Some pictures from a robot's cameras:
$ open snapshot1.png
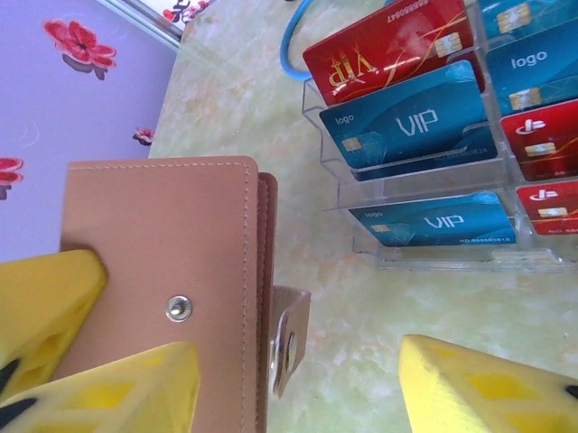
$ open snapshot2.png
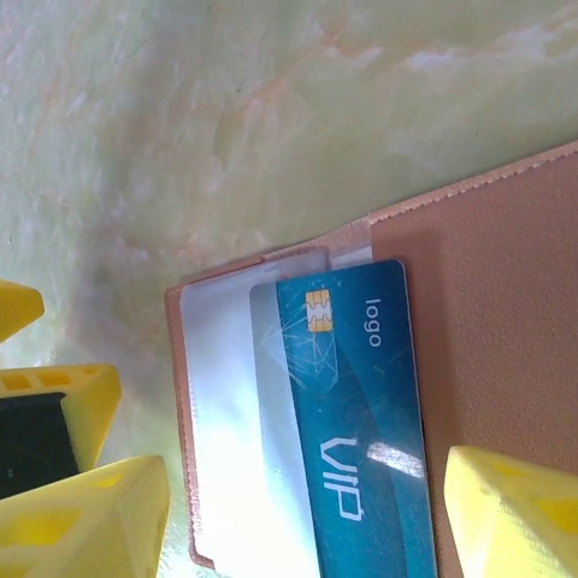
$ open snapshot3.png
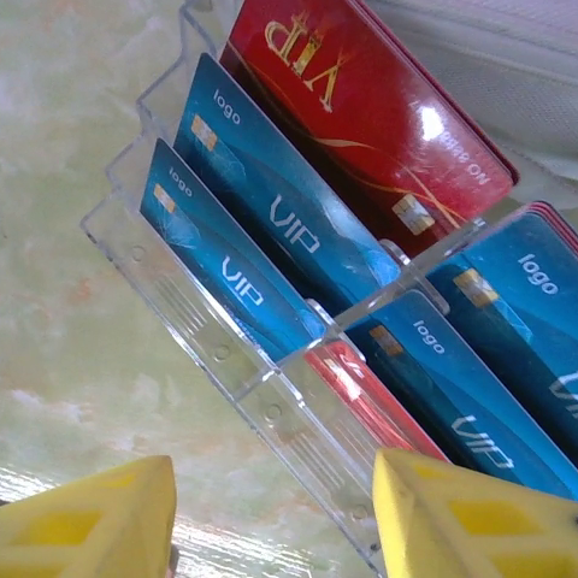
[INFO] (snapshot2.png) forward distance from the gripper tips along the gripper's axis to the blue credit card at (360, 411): 31 millimetres
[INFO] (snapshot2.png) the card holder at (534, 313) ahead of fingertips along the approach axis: 19 millimetres
